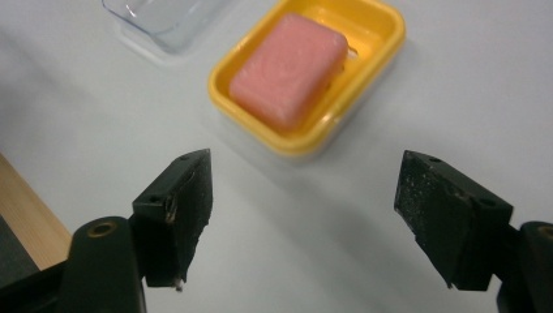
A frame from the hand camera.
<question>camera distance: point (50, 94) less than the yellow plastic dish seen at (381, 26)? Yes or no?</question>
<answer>no</answer>
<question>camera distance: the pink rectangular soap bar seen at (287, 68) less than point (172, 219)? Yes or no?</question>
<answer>no</answer>
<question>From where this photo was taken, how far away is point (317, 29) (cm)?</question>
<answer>Looks like 19.2 centimetres.</answer>
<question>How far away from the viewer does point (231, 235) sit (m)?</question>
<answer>0.195 metres or so.</answer>
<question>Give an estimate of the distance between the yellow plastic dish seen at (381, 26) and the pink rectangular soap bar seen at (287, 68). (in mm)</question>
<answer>Around 78 millimetres.</answer>
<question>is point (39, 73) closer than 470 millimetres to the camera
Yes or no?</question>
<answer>yes</answer>
